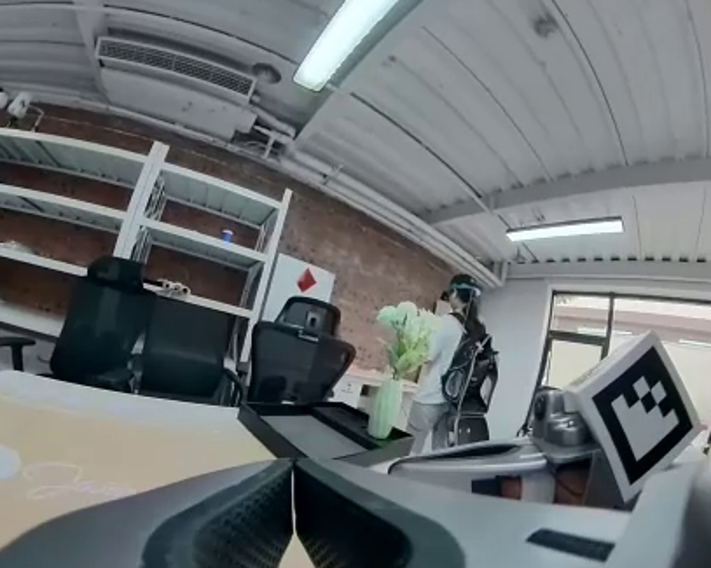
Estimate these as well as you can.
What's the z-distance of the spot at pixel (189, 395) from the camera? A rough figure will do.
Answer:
Somewhere near 116 cm.
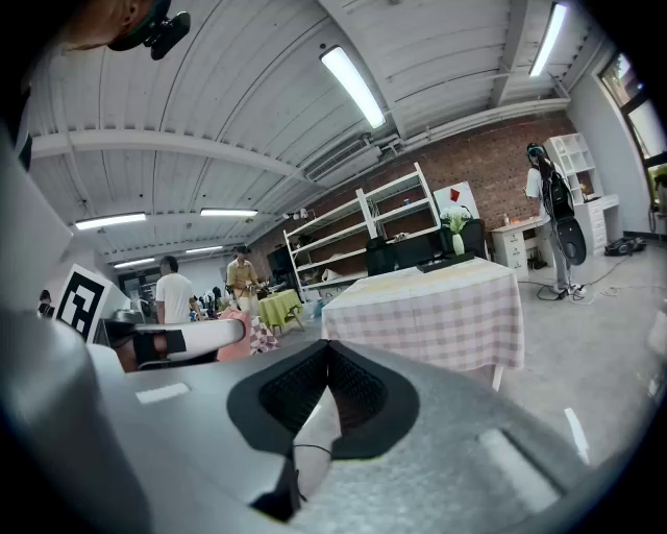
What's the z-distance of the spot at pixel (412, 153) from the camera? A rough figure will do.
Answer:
Somewhere near 233 cm.
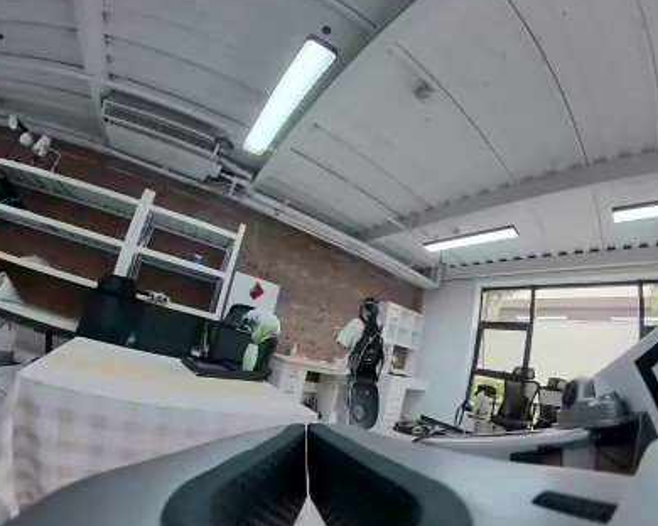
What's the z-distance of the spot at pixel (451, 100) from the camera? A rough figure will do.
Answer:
Somewhere near 171 cm.
